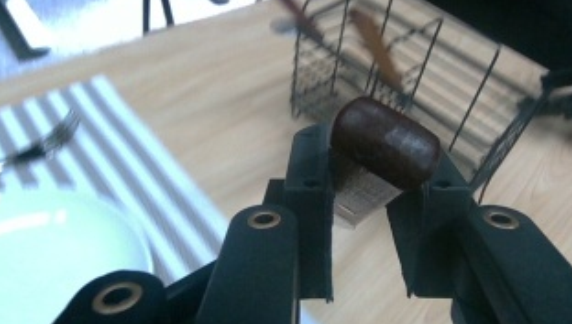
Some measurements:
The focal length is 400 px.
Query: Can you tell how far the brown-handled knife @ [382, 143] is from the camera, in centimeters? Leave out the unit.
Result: 6.9
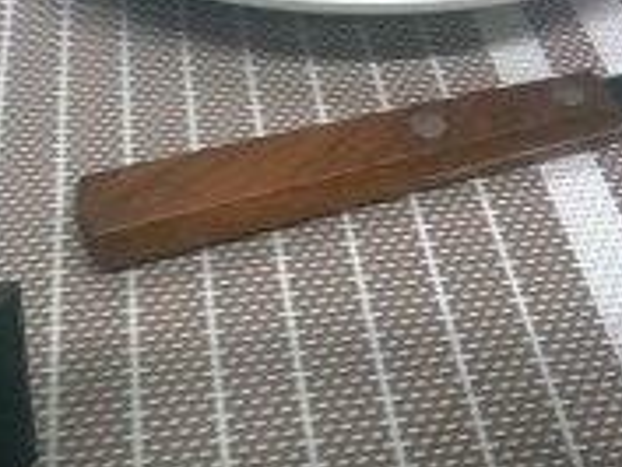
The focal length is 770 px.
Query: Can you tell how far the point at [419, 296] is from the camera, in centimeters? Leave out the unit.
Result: 12.9
